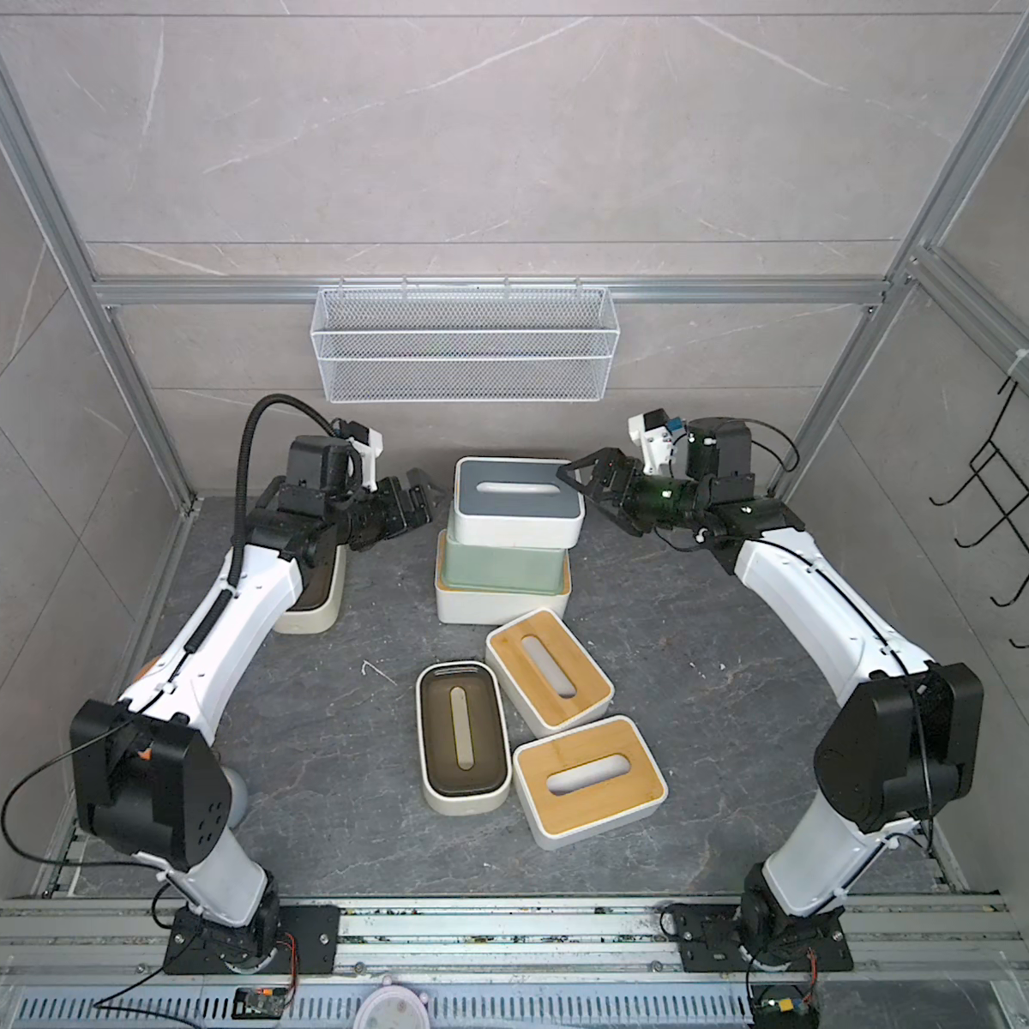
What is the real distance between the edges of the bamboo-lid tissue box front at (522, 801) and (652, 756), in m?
0.188
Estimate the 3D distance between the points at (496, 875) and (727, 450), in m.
0.590
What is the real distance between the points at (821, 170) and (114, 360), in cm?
106.5
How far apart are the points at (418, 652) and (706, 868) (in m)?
0.498
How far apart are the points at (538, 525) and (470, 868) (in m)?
0.460
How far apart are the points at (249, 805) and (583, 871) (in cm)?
44.8
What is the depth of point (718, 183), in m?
0.833
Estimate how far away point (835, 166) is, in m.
0.828
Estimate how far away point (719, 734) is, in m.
0.921
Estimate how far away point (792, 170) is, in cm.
83.1
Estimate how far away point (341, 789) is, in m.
0.872
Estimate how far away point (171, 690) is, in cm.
46.3
